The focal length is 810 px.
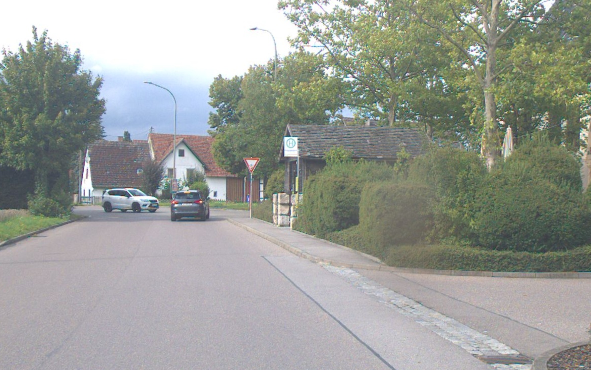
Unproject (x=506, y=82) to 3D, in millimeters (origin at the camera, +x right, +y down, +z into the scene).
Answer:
(5960, -2783, 22943)

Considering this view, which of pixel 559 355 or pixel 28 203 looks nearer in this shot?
pixel 559 355

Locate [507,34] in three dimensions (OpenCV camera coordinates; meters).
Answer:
(6.81, -4.62, 26.04)

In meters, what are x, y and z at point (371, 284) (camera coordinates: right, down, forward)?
(1.31, 1.64, 14.00)

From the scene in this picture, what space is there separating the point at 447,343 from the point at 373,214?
8764 millimetres

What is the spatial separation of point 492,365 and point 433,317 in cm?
286

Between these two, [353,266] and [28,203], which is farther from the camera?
[28,203]

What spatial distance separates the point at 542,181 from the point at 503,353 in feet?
25.9

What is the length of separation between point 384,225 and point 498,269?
8.30ft

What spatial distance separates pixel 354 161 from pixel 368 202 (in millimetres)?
7126

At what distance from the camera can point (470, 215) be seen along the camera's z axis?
1557cm

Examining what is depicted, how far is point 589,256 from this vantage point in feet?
48.9

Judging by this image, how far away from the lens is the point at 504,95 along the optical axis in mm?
23379

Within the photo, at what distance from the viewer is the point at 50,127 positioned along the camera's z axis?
137 feet

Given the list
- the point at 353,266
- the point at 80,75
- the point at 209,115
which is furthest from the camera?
the point at 209,115

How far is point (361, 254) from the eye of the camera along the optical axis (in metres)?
18.4

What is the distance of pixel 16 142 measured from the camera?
137 ft

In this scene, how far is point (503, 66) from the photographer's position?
25192mm

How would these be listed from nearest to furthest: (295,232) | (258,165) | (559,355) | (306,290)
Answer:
(559,355) → (306,290) → (295,232) → (258,165)

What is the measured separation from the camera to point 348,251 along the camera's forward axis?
19.6 m

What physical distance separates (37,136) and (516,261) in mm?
32350

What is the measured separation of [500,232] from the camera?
596 inches

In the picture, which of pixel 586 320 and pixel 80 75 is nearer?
pixel 586 320
